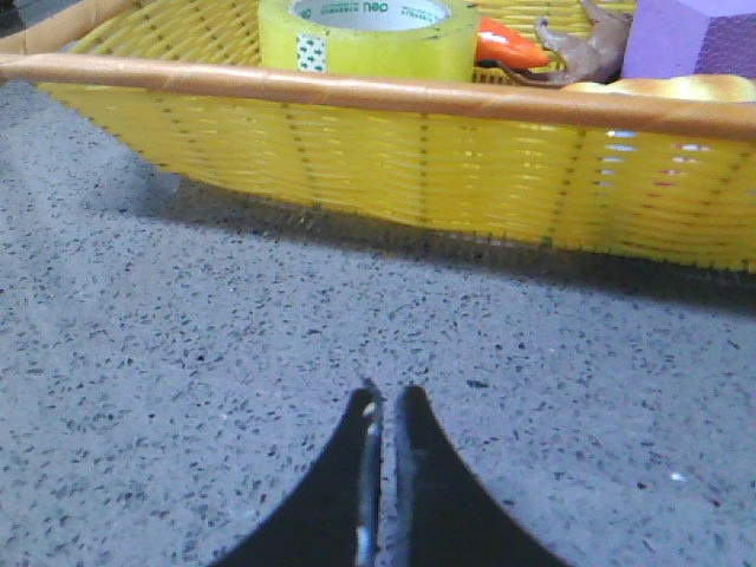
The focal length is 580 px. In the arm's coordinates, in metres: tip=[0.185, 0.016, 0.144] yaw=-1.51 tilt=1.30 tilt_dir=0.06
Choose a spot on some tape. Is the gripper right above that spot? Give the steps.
Tape: pixel (369, 38)
Spot straight below the gripper: (388, 532)
Gap right in the image: about -0.001 m
Gap up in the image: about 0.187 m
Image right, in the arm's axes = (cos(yaw), sin(yaw)) = (cos(-1.51), sin(-1.51)) = (0.061, -0.998)
Image up, in the arm's axes = (-sin(yaw), cos(yaw)) = (0.998, 0.061)
Move = gap right * image right + gap up * image up = -0.001 * (0.061, -0.998) + 0.187 * (0.998, 0.061) = (0.187, 0.012) m
Goal = tip + move = (0.185, 0.016) + (0.187, 0.012) = (0.372, 0.028) m
Distance to move = sqrt(0.187^2 + 0.012^2) = 0.187 m
Lined up (within 0.02 m)? 0.187 >= 0.02, so no
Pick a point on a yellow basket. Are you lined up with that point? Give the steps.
Yellow basket: pixel (629, 176)
Spot straight below the gripper: (388, 532)
Gap right in the image: about 0.076 m
Gap up in the image: about 0.081 m
Image right, in the arm's axes = (cos(yaw), sin(yaw)) = (cos(-1.51), sin(-1.51)) = (0.061, -0.998)
Image up, in the arm's axes = (-sin(yaw), cos(yaw)) = (0.998, 0.061)
Move = gap right * image right + gap up * image up = 0.076 * (0.061, -0.998) + 0.081 * (0.998, 0.061) = (0.085, -0.071) m
Goal = tip + move = (0.185, 0.016) + (0.085, -0.071) = (0.270, -0.055) m
Distance to move = sqrt(0.085^2 + (-0.071)^2) = 0.111 m
Lined up (within 0.02 m)? 0.111 >= 0.02, so no
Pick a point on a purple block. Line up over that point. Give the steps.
Purple block: pixel (680, 38)
Spot straight below the gripper: (388, 532)
Gap right in the image: about 0.150 m
Gap up in the image: about 0.217 m
Image right, in the arm's axes = (cos(yaw), sin(yaw)) = (cos(-1.51), sin(-1.51)) = (0.061, -0.998)
Image up, in the arm's axes = (-sin(yaw), cos(yaw)) = (0.998, 0.061)
Move = gap right * image right + gap up * image up = 0.150 * (0.061, -0.998) + 0.217 * (0.998, 0.061) = (0.226, -0.136) m
Goal = tip + move = (0.185, 0.016) + (0.226, -0.136) = (0.411, -0.120) m
Distance to move = sqrt(0.226^2 + (-0.136)^2) = 0.264 m
Lined up before moving (within 0.02 m)? 0.264 >= 0.02, so no
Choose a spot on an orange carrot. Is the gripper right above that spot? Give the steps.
Orange carrot: pixel (500, 44)
Spot straight below the gripper: (388, 532)
Gap right in the image: about 0.075 m
Gap up in the image: about 0.274 m
Image right, in the arm's axes = (cos(yaw), sin(yaw)) = (cos(-1.51), sin(-1.51)) = (0.061, -0.998)
Image up, in the arm's axes = (-sin(yaw), cos(yaw)) = (0.998, 0.061)
Move = gap right * image right + gap up * image up = 0.075 * (0.061, -0.998) + 0.274 * (0.998, 0.061) = (0.278, -0.058) m
Goal = tip + move = (0.185, 0.016) + (0.278, -0.058) = (0.463, -0.042) m
Distance to move = sqrt(0.278^2 + (-0.058)^2) = 0.284 m
Lined up (within 0.02 m)? 0.284 >= 0.02, so no
